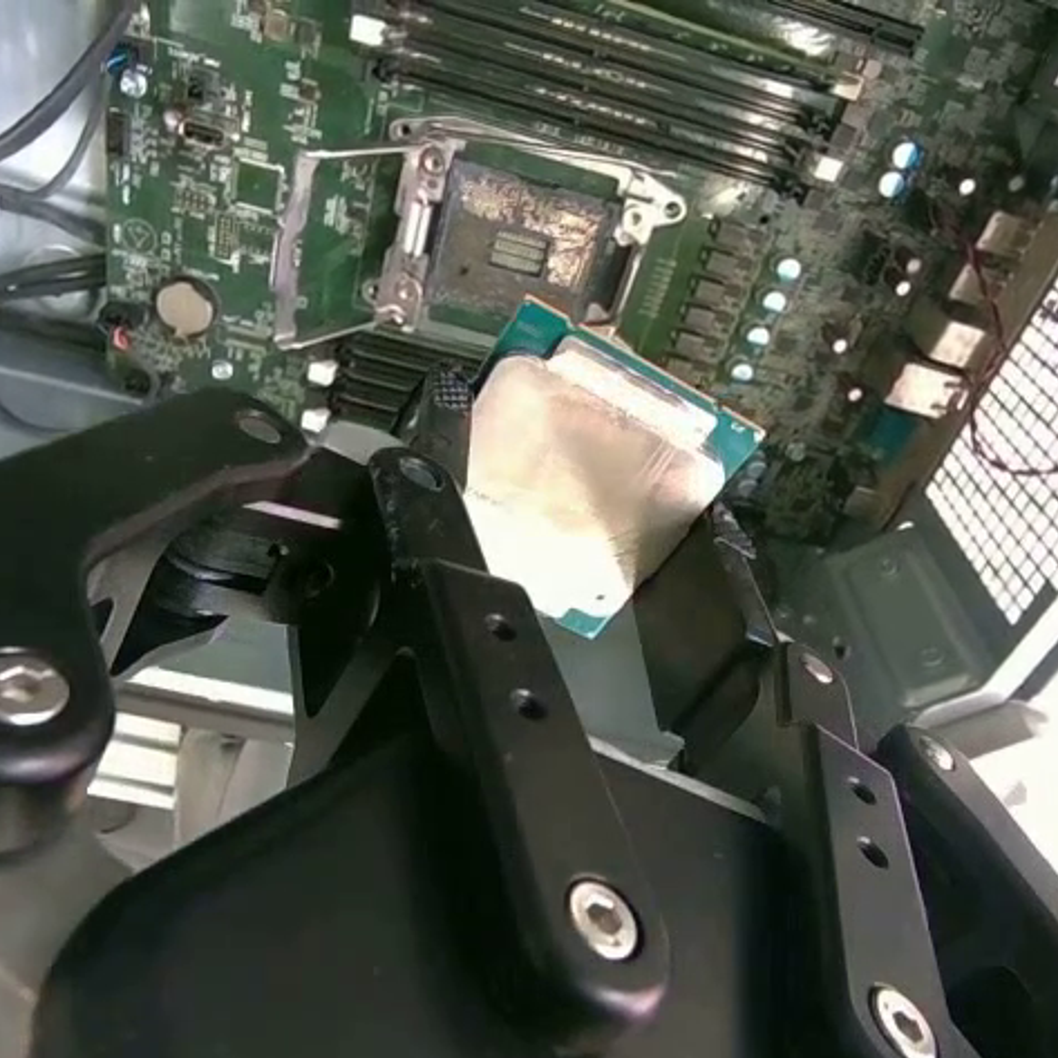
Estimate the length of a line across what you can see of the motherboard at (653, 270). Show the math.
True span ≈ 30.0 cm
Opposite edges: (110, 270), (956, 270)
Apparent span = 956 − 110 = 846 px
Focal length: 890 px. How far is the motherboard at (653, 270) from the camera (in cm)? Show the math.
Depth = focal length × true span ÷ apparent span = 890 × 30.0 ÷ 846 = 31.6 cm
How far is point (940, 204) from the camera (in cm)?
29.7
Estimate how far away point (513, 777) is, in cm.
6.9
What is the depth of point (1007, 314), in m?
0.294
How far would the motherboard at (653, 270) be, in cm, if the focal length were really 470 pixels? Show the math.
Depth = focal length × true span ÷ apparent span = 470 × 30.0 ÷ 846 = 16.7 cm
